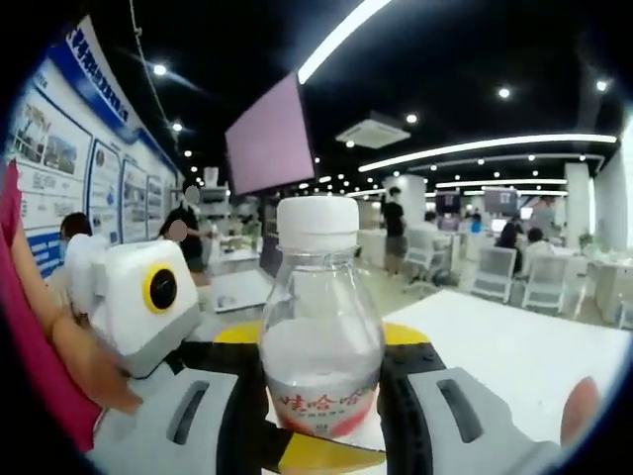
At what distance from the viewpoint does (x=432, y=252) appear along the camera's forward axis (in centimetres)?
253.7

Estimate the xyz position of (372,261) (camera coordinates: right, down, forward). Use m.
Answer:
(1.211, 0.664, 4.797)

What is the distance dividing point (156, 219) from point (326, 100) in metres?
3.599

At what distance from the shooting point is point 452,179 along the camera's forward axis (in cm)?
549.7

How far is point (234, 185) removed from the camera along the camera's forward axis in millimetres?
972

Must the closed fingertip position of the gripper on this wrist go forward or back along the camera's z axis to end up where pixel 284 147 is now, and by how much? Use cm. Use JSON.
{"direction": "forward", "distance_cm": 48.4}

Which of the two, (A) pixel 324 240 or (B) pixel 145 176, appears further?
(B) pixel 145 176

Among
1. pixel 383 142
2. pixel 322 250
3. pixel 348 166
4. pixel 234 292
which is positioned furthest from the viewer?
pixel 348 166

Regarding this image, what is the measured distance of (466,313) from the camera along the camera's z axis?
2.334 feet

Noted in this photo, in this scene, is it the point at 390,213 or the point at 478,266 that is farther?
the point at 390,213

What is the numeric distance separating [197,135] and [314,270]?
4482 mm

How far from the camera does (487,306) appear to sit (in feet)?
2.367

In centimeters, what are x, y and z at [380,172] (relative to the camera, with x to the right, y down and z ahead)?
(174.2, -177.6, 579.8)

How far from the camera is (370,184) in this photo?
5.789 meters

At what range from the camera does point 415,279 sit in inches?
124.49

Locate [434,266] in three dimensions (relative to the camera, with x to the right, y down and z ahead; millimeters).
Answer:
(1578, 461, 2582)

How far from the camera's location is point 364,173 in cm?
576.3

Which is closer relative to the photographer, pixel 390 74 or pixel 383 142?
pixel 390 74

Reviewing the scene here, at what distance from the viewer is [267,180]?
0.735m

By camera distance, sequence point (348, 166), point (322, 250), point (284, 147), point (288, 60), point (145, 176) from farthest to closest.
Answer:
point (348, 166), point (145, 176), point (288, 60), point (284, 147), point (322, 250)

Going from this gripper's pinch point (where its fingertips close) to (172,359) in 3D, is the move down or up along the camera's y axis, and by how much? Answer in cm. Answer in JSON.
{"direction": "down", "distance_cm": 2.1}

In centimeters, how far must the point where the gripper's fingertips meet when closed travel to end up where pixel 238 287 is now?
71.4

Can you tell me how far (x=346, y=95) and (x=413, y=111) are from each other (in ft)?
3.816

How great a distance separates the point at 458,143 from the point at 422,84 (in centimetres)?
186.1

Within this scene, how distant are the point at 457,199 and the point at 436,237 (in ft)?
3.101

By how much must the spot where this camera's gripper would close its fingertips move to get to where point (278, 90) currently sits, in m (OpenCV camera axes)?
(-0.147, -0.514, 0.424)

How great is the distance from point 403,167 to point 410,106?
3.321m
